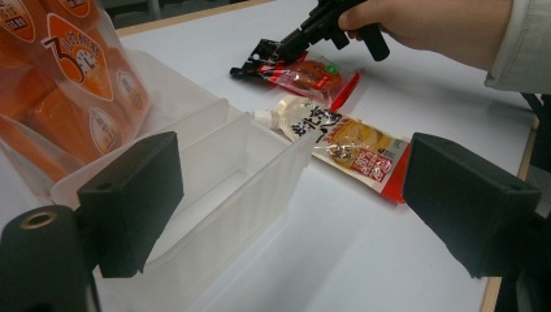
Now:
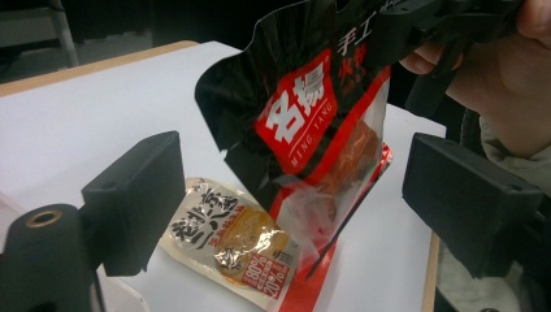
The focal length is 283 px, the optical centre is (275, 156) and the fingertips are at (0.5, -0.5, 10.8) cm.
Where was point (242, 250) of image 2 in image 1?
[351, 145]
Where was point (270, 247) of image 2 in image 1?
[376, 146]
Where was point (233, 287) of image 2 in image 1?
[344, 169]
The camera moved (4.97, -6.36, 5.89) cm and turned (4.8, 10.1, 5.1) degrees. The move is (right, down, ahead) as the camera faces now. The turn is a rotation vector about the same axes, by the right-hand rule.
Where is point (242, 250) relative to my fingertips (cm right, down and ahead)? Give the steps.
Same point in image 1: (351, 145)
Lens distortion: small
Without the rotation = (351, 145) rotated by (-4.8, -10.1, -5.1) degrees = (299, 164)
Disparity in y = 164 - 250 = -86 px
Pixels from centre = 164 - 156 = 8 px
Depth = (focal length · move down - pixels from centre · move ahead) / disparity = (283 · (-6.36) - 8 · 5.89) / (-86) = (-1799.88 - 47.12) / (-86) = -1847 / (-86) = 21.5 cm
Right of the camera = (x - centre x) · depth / focal length = (242 - 275) · 21.5 / 283 = -2.5 cm
Down from the camera = (y - centre y) · depth / focal length = (250 - 156) · 21.5 / 283 = 7.1 cm
From the fingertips = (right, down, depth) - fingertips = (-2.5, 7.1, 21.5) - (0.5, -0.5, 10.8) = (-3.0, 7.6, 10.7) cm
Between the fingers? no
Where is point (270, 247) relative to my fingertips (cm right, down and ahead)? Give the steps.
Same point in image 1: (376, 146)
Lens distortion: small
Without the rotation = (376, 146) rotated by (-4.8, -10.1, -5.1) degrees = (322, 163)
Disparity in y = 163 - 247 = -84 px
Pixels from centre = 163 - 156 = 7 px
Depth = (focal length · move down - pixels from centre · move ahead) / disparity = (283 · (-6.36) - 7 · 5.89) / (-84) = (-1799.88 - 41.23) / (-84) = -1841.11 / (-84) = 21.9 cm
Right of the camera = (x - centre x) · depth / focal length = (270 - 275) · 21.9 / 283 = -0.4 cm
Down from the camera = (y - centre y) · depth / focal length = (247 - 156) · 21.9 / 283 = 7.0 cm
From the fingertips = (right, down, depth) - fingertips = (-0.4, 7.0, 21.9) - (0.5, -0.5, 10.8) = (-0.9, 7.5, 11.1) cm
Between the fingers? no
